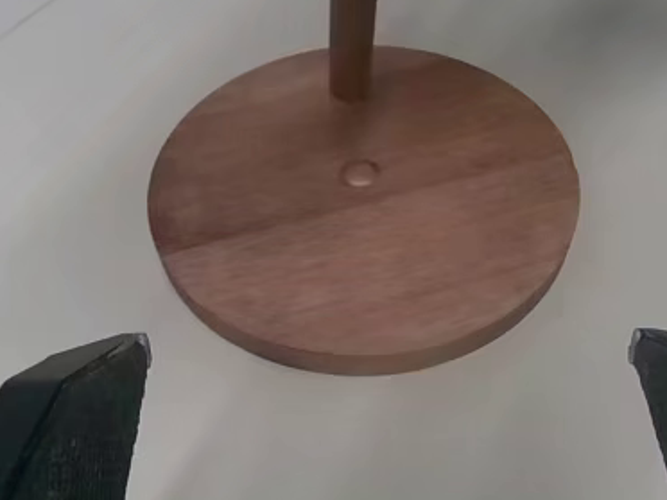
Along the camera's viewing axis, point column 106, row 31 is 12.2 inches out.
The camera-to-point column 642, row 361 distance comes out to 4.0 inches.
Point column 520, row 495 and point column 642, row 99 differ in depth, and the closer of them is point column 520, row 495.
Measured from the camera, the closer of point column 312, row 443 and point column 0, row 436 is point column 0, row 436.
